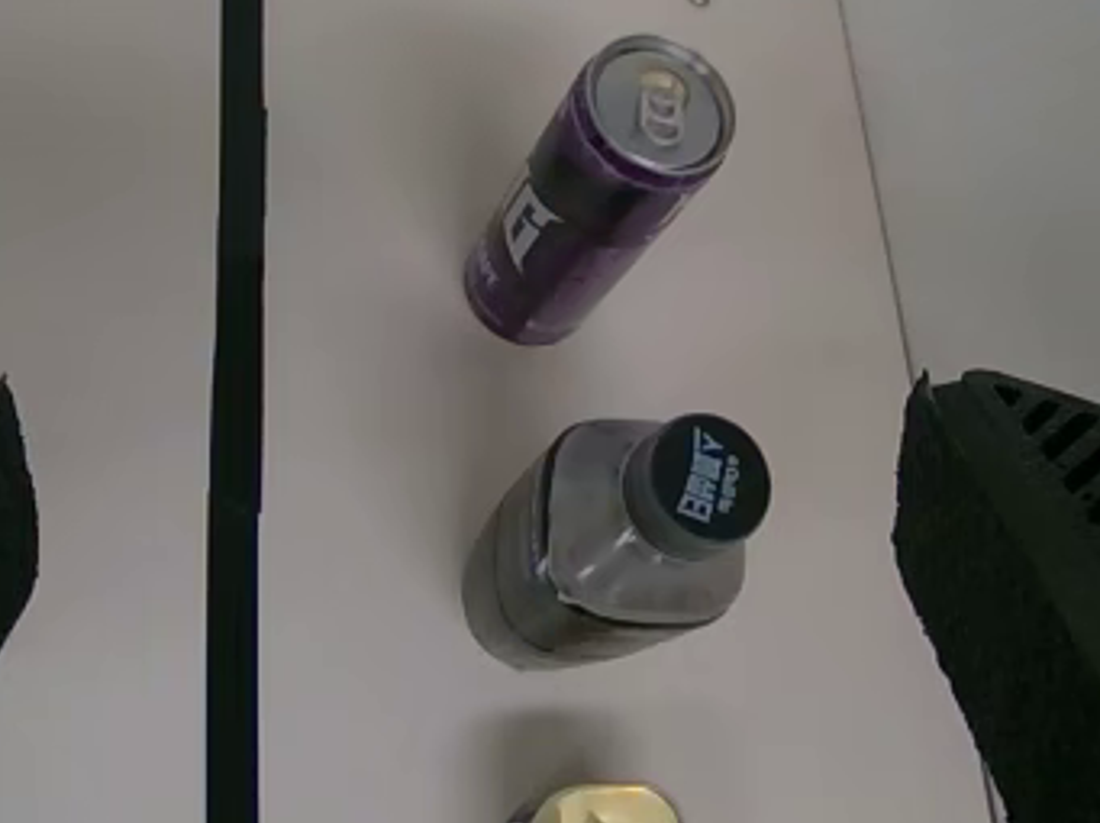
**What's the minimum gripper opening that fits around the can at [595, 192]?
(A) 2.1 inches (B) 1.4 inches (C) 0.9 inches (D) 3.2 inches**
A

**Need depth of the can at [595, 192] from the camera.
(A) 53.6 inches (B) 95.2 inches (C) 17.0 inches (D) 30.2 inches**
C

